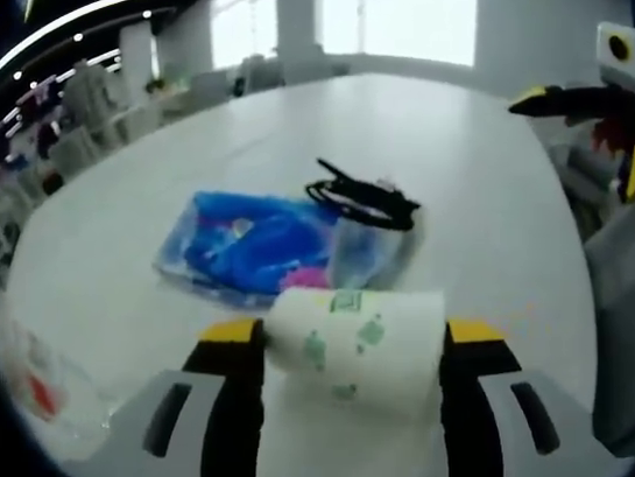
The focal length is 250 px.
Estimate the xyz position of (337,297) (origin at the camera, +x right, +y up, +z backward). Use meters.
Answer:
(0.009, -0.030, -0.121)

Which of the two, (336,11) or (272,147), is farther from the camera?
(336,11)

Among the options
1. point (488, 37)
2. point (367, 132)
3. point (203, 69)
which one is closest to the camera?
point (367, 132)

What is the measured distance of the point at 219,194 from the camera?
0.654 ft

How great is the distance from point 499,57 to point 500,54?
3.8 centimetres

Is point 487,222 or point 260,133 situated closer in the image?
point 487,222

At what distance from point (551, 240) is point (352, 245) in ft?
0.815

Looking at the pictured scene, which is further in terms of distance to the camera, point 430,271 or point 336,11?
point 336,11

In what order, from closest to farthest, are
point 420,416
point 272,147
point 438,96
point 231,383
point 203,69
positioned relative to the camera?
1. point 231,383
2. point 420,416
3. point 272,147
4. point 438,96
5. point 203,69

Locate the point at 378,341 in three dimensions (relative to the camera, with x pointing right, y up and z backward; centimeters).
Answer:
(2.5, -4.4, -9.7)

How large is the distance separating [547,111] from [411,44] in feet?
7.759

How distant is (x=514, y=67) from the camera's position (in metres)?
1.194

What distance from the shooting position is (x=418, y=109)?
2.079 feet

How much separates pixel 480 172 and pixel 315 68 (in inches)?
58.24

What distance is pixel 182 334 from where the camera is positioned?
0.543 ft

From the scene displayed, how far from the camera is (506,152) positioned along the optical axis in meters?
0.382

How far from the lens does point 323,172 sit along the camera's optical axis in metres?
0.343

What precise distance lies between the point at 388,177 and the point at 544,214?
9.34 inches

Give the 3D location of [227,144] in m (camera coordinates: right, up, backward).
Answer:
(-0.195, 0.194, -0.473)

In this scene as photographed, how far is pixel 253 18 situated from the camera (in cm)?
244.3

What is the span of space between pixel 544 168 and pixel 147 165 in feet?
2.823

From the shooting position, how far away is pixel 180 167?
1.342 ft

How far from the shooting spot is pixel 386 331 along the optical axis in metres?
0.098
